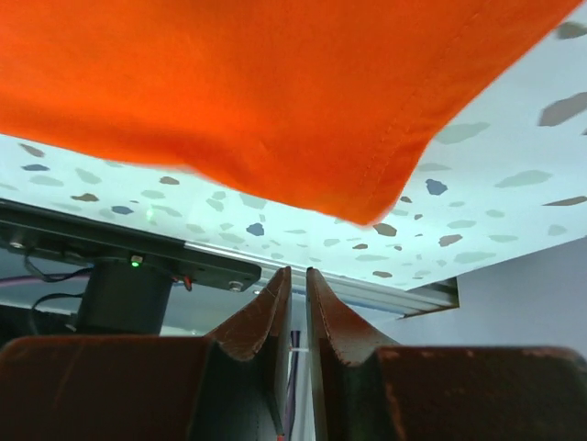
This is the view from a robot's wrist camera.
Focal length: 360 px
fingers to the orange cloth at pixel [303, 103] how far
2.6 inches.
